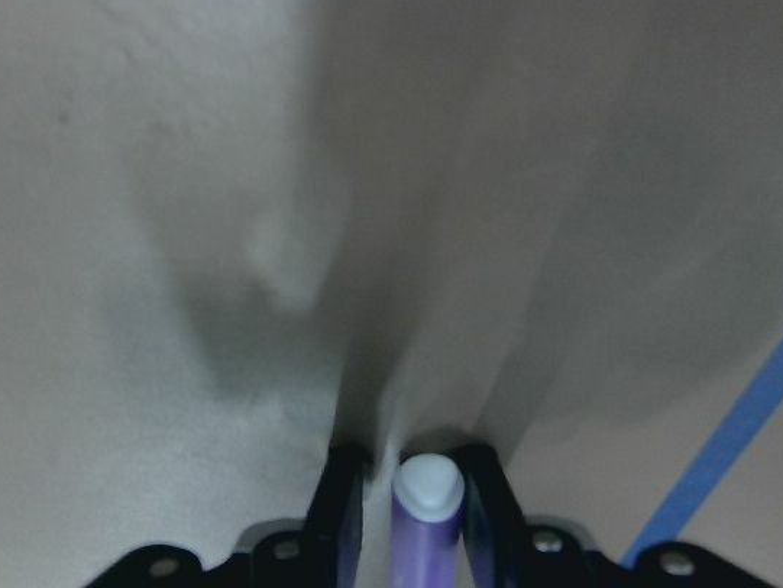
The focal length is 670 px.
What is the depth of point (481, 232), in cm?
12.1
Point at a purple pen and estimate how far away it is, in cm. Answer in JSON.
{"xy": [429, 487], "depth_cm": 13.7}
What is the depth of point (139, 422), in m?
0.14
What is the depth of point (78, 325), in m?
0.13
